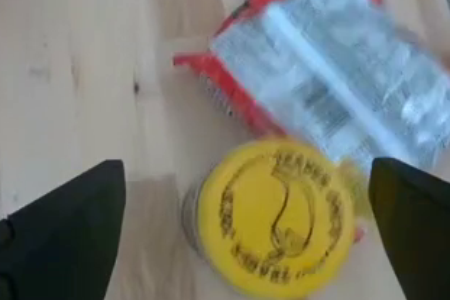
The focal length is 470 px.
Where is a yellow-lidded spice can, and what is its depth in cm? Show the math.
Pixel: (278, 218)
Opposite edges: (202, 184), (347, 253)
Size in the image = √((347 - 202)² + (253 - 184)²) = 161 px
Real size ≈ 4.9 cm
Depth = focal length · real size / size in the image = 470 · 4.9 / 161 = 14.3 cm
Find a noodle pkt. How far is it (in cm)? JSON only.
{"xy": [343, 81], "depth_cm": 23.2}
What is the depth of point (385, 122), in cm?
22.9
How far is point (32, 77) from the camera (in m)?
0.253
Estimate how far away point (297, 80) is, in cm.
23.1
